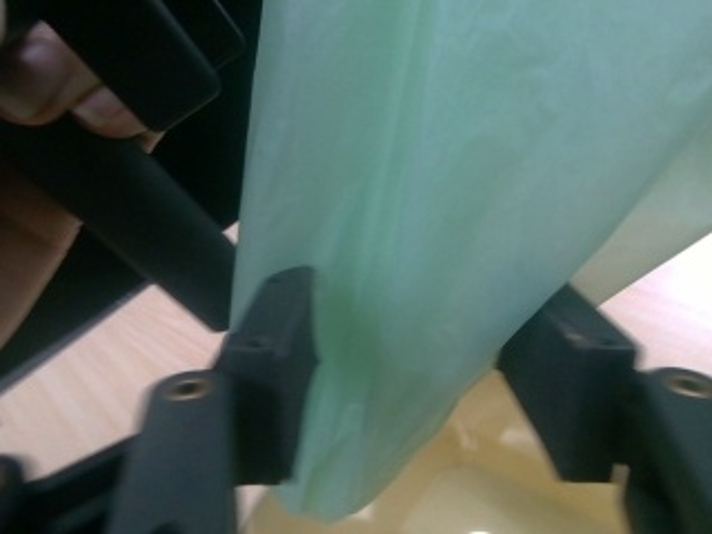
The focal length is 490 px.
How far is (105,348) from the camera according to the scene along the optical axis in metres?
0.49

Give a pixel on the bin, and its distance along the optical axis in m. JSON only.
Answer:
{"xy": [452, 495], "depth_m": 0.300}

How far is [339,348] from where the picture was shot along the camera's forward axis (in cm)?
9.6

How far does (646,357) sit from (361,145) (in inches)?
13.37

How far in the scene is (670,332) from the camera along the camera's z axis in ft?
1.15

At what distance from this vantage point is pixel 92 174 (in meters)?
0.12

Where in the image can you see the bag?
[475, 167]

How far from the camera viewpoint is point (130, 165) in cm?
12.8

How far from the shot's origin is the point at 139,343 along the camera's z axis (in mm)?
479

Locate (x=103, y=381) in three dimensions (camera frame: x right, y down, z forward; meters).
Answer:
(-0.235, 0.107, 0.453)

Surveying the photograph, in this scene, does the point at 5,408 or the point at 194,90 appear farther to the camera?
the point at 5,408

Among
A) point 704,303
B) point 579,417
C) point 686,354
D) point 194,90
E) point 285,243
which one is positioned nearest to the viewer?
point 579,417

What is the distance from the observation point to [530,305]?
0.09m

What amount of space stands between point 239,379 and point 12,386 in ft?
1.73

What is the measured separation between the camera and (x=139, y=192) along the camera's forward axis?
12.9cm

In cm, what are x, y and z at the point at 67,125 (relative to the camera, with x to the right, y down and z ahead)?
(-7.2, -3.5, 12.2)

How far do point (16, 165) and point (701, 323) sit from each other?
1.365 feet

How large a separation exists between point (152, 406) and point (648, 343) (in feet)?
1.23

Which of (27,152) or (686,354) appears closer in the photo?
(27,152)
